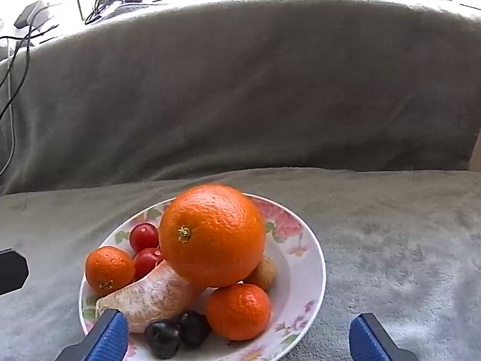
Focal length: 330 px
Operator: From this view, does the large glossy orange at (212, 236) appear narrower than 0.1 m?
1. No
2. Yes
Robot: 2
Operator: For the large glossy orange at (212, 236) to reach the red cherry tomato at (144, 234), which depth direction relative to the camera is needed: farther or closer?
1. farther
2. closer
Robot: 1
Operator: In this wrist-camera shot, is the brownish oval fruit at (265, 274) to the right or the left of the red cherry tomato at (144, 234)?
1. left
2. right
Robot: 2
